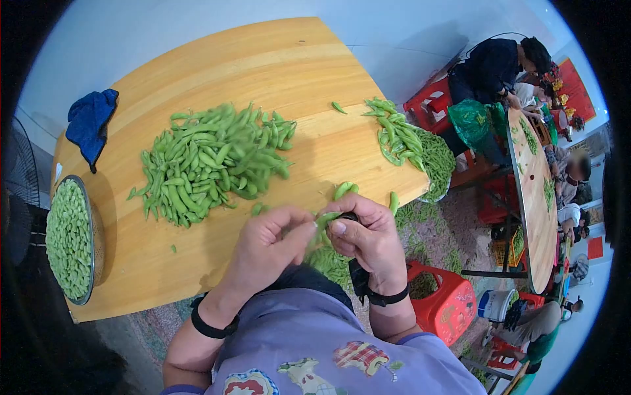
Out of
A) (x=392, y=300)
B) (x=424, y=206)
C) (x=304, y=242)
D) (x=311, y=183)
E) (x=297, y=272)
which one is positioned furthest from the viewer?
(x=424, y=206)

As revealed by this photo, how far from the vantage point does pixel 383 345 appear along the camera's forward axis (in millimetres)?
210

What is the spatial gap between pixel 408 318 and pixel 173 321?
37.0 cm

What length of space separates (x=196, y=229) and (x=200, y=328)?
15.2 cm

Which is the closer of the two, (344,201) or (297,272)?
(344,201)

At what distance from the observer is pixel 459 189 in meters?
1.274

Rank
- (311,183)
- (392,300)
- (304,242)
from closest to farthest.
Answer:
(304,242), (392,300), (311,183)

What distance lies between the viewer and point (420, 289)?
102.7 centimetres

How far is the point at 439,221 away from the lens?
118.6 centimetres

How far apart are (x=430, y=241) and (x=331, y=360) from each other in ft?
4.007

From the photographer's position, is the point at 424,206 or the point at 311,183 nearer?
the point at 311,183

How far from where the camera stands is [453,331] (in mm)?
586

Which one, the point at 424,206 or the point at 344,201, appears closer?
the point at 344,201

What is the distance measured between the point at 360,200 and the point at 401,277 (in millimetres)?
115

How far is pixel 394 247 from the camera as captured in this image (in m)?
0.201

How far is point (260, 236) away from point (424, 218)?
1.258 m

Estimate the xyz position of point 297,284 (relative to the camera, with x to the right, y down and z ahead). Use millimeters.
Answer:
(-33, 202, 438)

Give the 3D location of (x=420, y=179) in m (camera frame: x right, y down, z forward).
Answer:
(0.216, -0.034, 0.362)

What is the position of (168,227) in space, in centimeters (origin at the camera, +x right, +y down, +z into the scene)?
(-23.1, 4.9, 26.4)

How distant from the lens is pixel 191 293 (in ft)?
0.827

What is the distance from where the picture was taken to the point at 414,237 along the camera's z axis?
1125 millimetres

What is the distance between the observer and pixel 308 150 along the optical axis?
1.089 feet

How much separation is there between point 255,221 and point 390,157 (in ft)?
0.910
